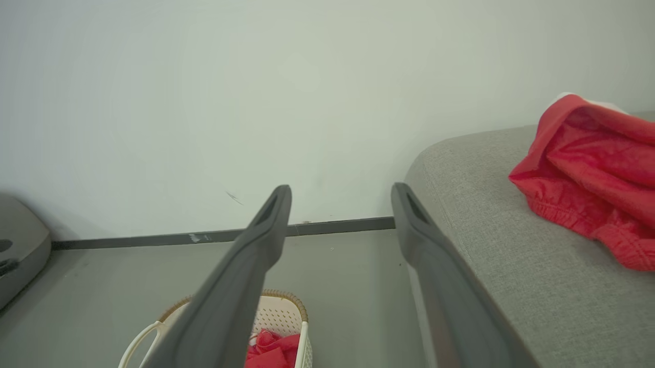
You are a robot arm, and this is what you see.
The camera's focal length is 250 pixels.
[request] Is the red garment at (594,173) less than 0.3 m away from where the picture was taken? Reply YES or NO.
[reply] YES.
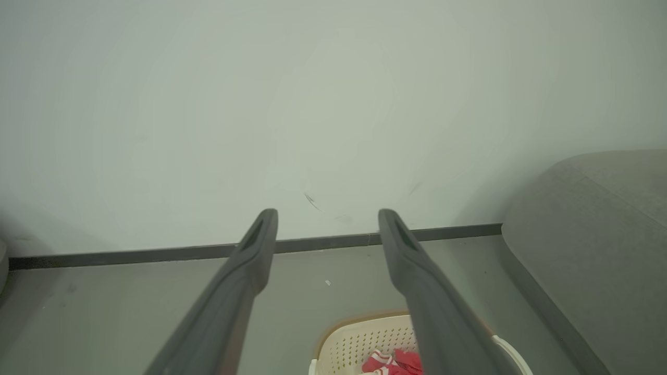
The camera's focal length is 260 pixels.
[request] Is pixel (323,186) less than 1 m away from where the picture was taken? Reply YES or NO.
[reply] YES.
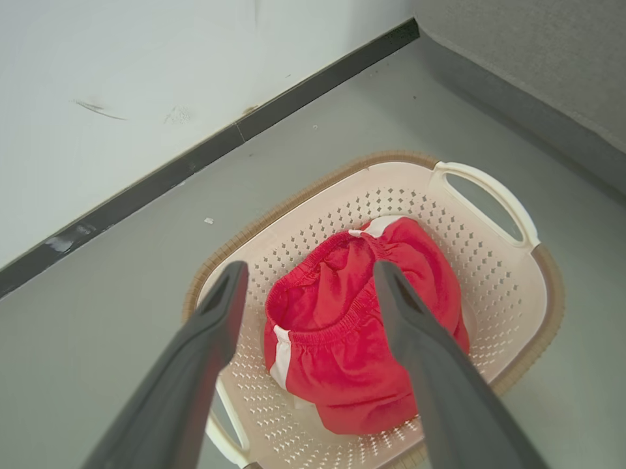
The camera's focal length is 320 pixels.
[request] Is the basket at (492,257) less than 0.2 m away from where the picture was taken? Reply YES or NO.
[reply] NO.
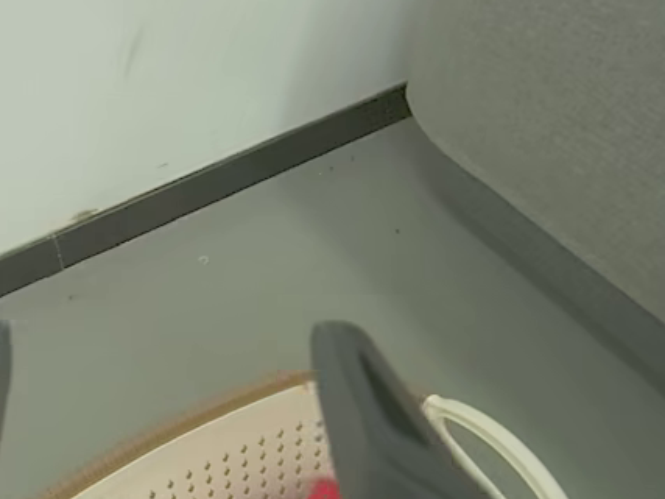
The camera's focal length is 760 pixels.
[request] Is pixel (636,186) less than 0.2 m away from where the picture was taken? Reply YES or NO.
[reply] NO.
